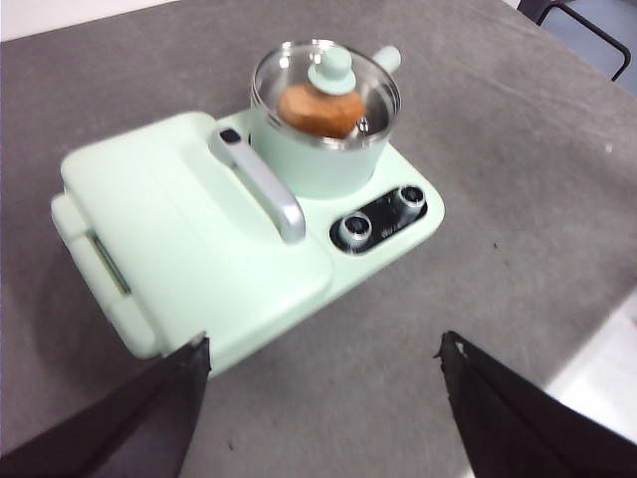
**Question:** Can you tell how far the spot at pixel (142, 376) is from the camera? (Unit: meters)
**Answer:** ~0.097 meters.

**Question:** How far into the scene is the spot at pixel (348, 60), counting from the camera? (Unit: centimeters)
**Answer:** ~45.2 centimeters.

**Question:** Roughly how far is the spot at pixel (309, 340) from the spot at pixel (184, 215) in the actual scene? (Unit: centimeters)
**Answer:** ~17.9 centimeters.

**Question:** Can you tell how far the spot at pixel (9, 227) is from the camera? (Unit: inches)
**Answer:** ~19.0 inches.

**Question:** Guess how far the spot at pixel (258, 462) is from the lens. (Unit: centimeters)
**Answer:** ~40.4 centimeters.

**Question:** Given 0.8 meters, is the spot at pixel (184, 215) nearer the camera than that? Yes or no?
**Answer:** Yes.

